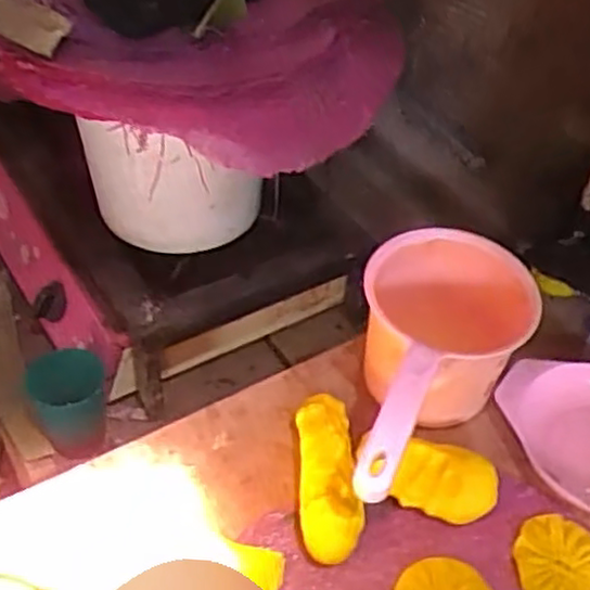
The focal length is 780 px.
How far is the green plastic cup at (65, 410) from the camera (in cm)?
82.7
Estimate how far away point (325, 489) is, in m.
0.594
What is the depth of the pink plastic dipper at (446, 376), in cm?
63.2
